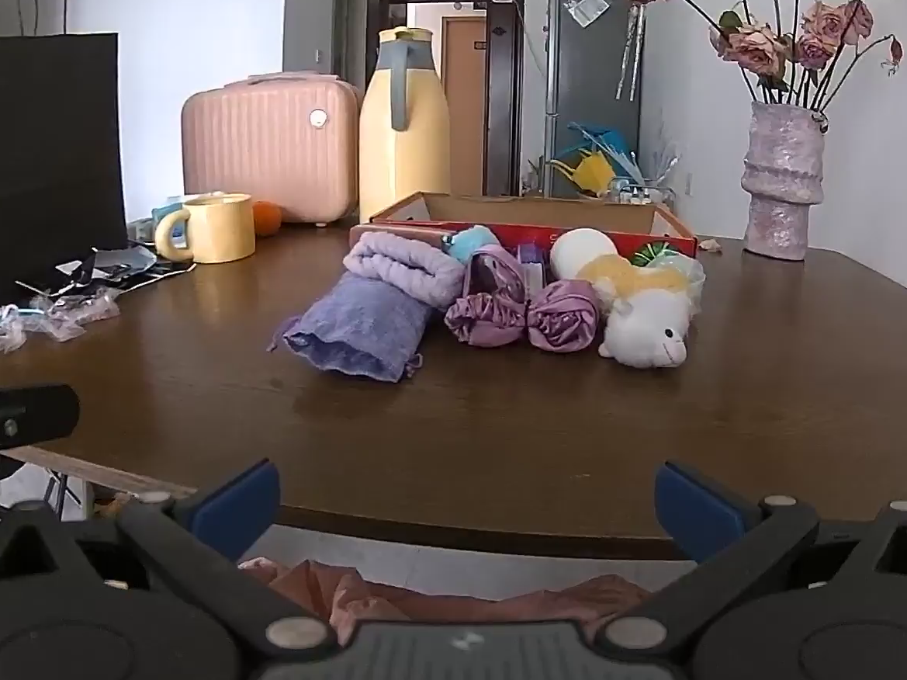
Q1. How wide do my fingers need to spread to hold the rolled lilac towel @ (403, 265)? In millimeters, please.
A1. Roughly 44mm

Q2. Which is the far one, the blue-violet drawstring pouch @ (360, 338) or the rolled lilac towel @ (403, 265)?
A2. The rolled lilac towel

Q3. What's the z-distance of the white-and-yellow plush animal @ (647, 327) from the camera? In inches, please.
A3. Roughly 15.7in

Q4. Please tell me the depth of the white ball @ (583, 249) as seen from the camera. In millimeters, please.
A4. Roughly 513mm

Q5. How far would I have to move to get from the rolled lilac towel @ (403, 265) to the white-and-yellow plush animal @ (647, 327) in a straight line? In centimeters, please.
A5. Roughly 19.8cm

